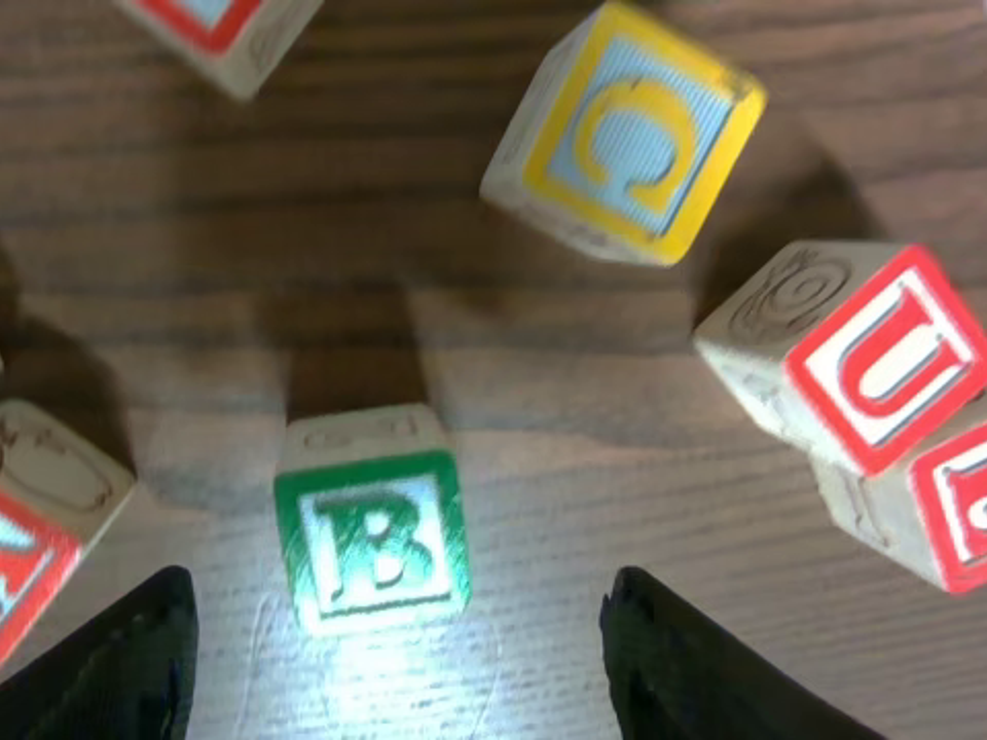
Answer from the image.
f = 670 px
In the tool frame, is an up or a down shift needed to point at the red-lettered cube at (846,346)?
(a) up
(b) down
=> a
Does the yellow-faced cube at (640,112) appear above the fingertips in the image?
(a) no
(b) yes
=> b
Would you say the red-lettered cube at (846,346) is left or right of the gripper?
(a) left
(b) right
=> b
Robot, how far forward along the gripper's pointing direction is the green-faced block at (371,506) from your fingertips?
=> 1.7 centimeters
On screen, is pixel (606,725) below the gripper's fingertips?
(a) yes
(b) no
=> a
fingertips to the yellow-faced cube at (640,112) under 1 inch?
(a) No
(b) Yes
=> a
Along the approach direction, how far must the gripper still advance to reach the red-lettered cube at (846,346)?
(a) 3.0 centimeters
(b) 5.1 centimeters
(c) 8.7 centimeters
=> a
